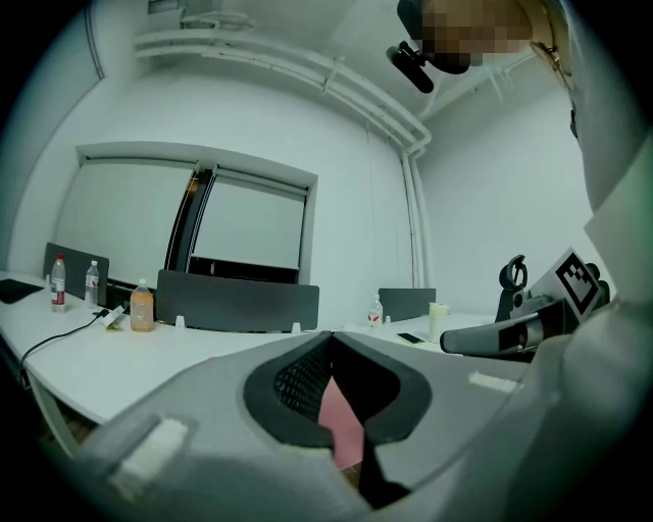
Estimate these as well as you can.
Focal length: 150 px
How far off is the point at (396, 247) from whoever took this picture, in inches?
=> Approximately 50.3 inches.
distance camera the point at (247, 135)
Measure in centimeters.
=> Approximately 78.9 centimeters.
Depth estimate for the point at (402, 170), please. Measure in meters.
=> Approximately 1.609 meters.
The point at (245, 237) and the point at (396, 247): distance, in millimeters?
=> Approximately 1176 millimeters.
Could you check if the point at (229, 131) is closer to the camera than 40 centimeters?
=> No.
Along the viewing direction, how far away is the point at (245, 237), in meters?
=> Approximately 0.895 meters.
